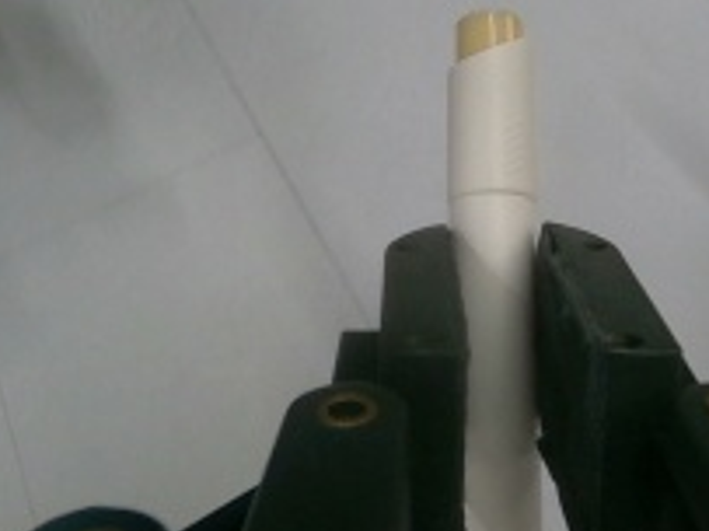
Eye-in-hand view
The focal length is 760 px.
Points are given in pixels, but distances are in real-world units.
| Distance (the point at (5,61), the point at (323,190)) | 0.127 metres. |
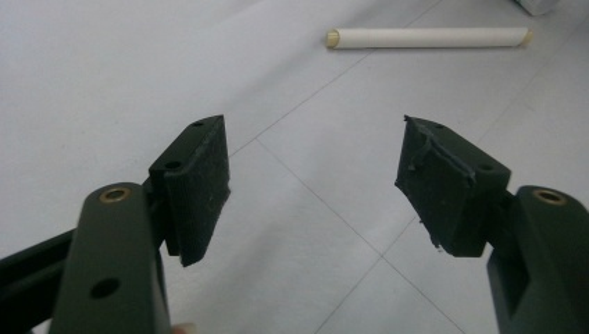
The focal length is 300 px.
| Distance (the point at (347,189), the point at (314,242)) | 0.034 metres. |
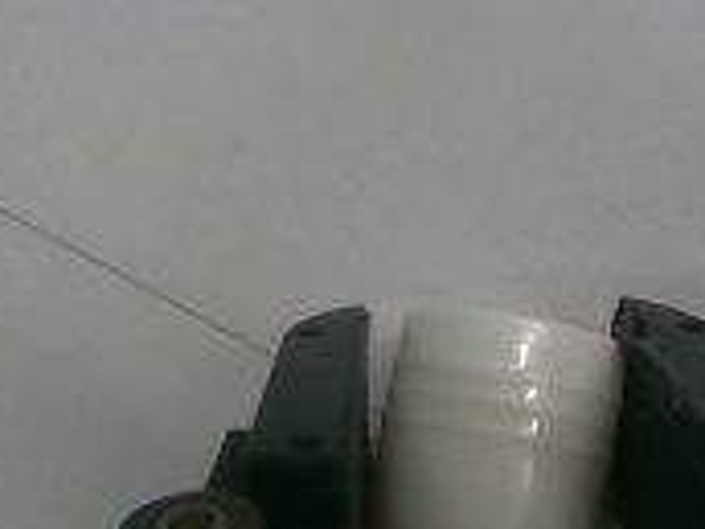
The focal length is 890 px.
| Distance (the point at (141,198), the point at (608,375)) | 0.070 metres. |
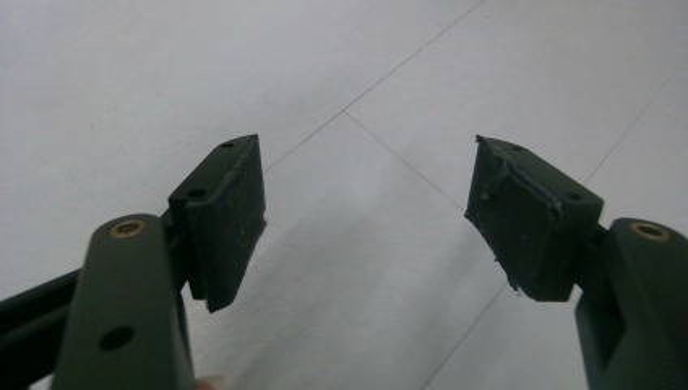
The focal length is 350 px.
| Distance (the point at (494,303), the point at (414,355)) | 0.033 metres. |
